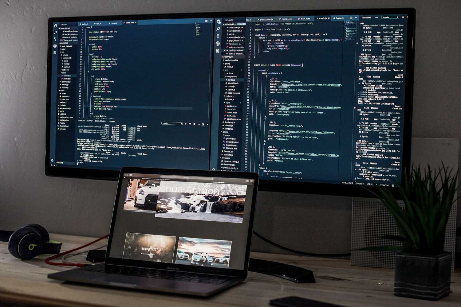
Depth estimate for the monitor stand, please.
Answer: About 1.39 m
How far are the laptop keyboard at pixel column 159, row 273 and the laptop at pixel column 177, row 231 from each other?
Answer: About 0.11 m
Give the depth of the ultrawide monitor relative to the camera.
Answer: About 1.49 m
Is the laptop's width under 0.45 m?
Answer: Yes
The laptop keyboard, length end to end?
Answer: About 0.30 m
